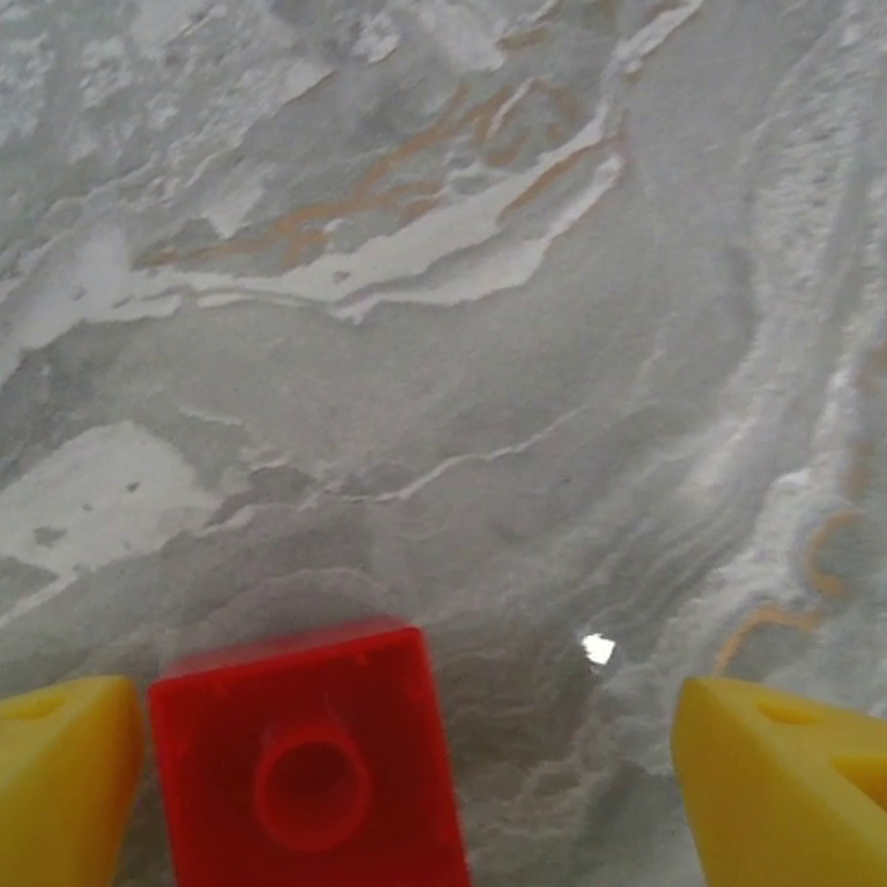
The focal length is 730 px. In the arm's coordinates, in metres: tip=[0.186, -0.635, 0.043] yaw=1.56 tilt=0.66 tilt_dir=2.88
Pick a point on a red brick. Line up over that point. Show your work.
Red brick: pixel (303, 758)
Going straight down, the gripper lands at: (407, 717)
Gap right in the picture ≈ -0.013 m
Gap up in the picture ≈ -0.003 m
Picture right, in the arm's axes = (cos(yaw), sin(yaw)) = (cos(1.56), sin(1.56)) = (0.011, 1.000)
Picture up, in the arm's axes = (-sin(yaw), cos(yaw)) = (-1.000, 0.011)
Move = gap right · picture right + gap up · picture up = -0.013 · (0.011, 1.000) + (-0.003) · (-1.000, 0.011) = (0.003, -0.013) m
New position = tip + move = (0.186, -0.635) + (0.003, -0.013) = (0.189, -0.648) m
Length of the move = √(0.003² + (-0.013)²) = 0.013 m
Lined up before the move (within 0.02 m)? 0.013 < 0.02, so yes
